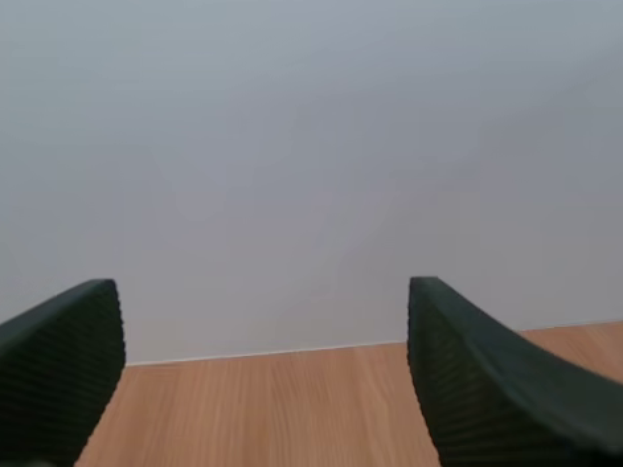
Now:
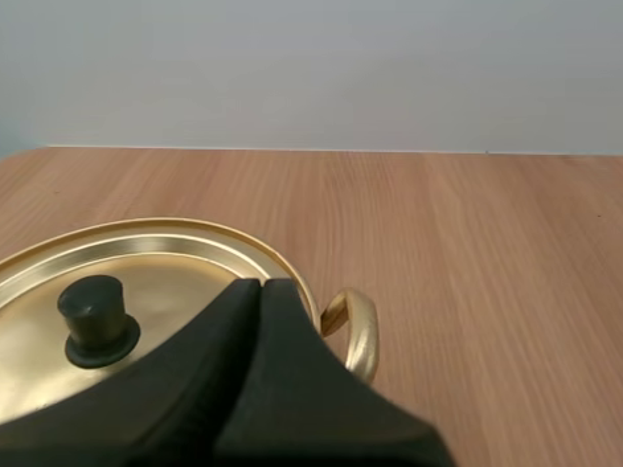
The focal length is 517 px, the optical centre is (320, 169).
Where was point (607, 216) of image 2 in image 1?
hidden
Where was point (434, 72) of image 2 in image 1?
[354, 287]
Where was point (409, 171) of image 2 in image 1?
[343, 372]
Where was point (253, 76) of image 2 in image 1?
[202, 305]
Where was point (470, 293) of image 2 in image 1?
out of view
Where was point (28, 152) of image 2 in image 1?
out of view
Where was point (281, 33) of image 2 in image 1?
[223, 273]
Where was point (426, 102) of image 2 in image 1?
[351, 309]
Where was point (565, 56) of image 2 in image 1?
[458, 265]
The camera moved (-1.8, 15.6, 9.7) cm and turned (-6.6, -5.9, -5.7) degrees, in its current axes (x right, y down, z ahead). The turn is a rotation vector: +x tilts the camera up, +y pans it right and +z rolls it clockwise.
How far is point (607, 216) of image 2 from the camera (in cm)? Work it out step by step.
Match in image 1: hidden, so can't triangulate
Depth by eye ~ 40.1 cm
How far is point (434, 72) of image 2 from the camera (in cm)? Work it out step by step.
Match in image 1: (354, 287)
Lens distortion: small
Without the rotation = (354, 287) rotated by (6.6, 5.9, 5.7) degrees = (398, 232)
Parallax in y = 232 - 72 = 160 px
Pixels from centre = 232 - 169 = 63 px
Depth = (focal length * move down - pixels from centre * move ahead) / parallax = (517 * 15.6 - 63 * 9.7) / 160 = (8065.2 - 611.1) / 160 = 7454.1 / 160 = 46.6 cm
